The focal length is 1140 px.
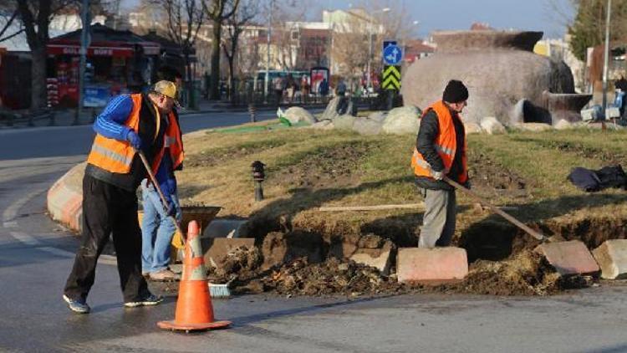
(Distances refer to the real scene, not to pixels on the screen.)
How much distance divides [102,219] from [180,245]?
1.38 m

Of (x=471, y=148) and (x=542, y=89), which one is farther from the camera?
(x=542, y=89)

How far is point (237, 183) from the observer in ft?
44.6

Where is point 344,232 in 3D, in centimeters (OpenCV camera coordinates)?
(29, 53, 1087)

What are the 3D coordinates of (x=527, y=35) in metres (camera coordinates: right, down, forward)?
(3.98, -2.63, 21.19)

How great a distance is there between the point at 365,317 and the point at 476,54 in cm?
1335

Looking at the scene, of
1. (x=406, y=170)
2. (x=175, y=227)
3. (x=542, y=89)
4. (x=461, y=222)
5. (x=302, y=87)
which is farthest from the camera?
(x=302, y=87)

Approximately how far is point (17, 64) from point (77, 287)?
119 ft

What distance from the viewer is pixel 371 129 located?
19.4 m

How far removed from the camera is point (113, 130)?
321 inches

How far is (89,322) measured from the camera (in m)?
7.92

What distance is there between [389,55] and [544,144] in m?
14.6

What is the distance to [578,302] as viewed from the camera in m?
8.86

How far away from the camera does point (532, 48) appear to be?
856 inches

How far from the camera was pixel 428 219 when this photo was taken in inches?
395

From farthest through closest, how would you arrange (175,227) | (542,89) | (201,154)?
(542,89) → (201,154) → (175,227)

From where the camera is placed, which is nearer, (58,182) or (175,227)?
(175,227)

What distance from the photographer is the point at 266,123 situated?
85.8 feet

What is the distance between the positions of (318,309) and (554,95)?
43.4 feet

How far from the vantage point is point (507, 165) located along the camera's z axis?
45.4ft

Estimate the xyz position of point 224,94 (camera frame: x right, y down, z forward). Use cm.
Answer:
(-540, -499, 6888)

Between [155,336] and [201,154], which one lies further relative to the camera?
[201,154]

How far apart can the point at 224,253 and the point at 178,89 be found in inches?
70.1
